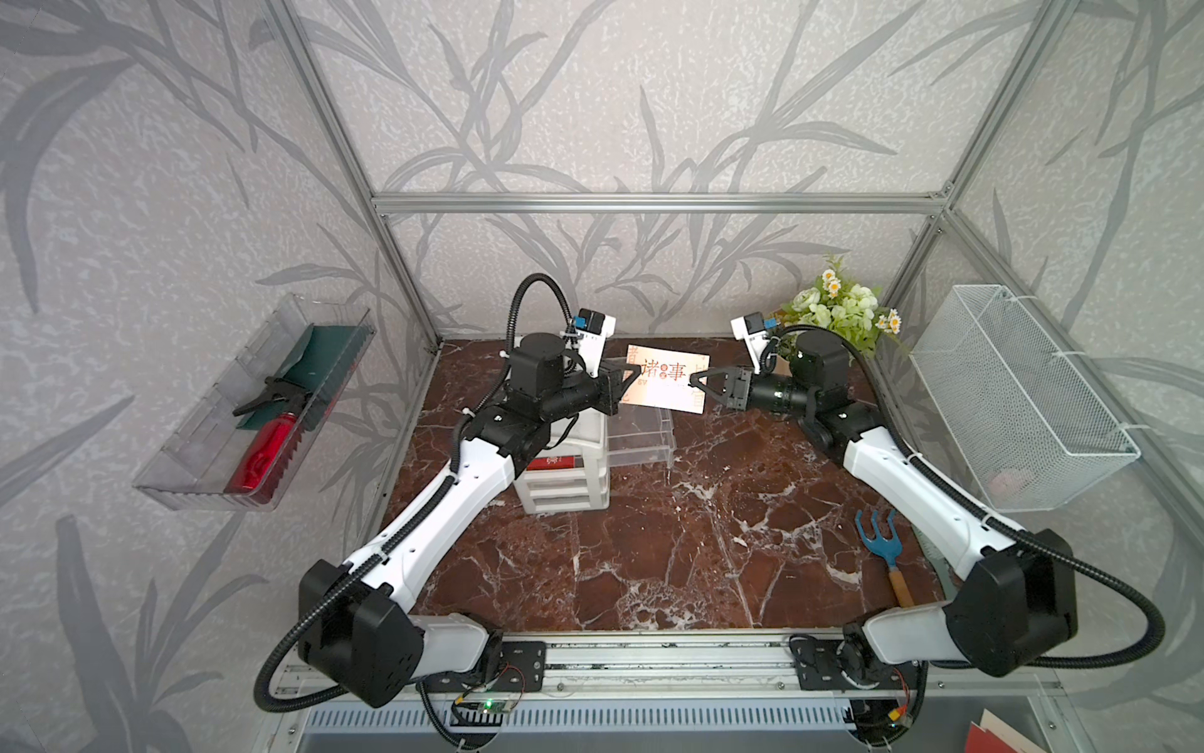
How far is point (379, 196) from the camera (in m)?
0.95
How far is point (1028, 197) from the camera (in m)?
0.80
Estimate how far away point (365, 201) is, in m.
0.93
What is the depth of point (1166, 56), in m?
0.59
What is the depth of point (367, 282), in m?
0.99
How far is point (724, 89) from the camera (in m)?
0.82
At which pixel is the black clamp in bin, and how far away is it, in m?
(277, 390), 0.672 m
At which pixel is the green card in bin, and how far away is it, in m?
(333, 354), 0.698 m
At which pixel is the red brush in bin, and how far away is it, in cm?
(267, 452), 59.8 cm
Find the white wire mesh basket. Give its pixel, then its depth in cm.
(1044, 437), 61.9 cm
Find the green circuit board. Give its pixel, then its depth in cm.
(489, 705), 72.1 cm
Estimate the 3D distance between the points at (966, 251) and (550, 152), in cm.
83.6
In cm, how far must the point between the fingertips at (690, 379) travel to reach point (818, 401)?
20.0
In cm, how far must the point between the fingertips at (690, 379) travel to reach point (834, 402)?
21.5
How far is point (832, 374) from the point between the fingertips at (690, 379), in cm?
21.8
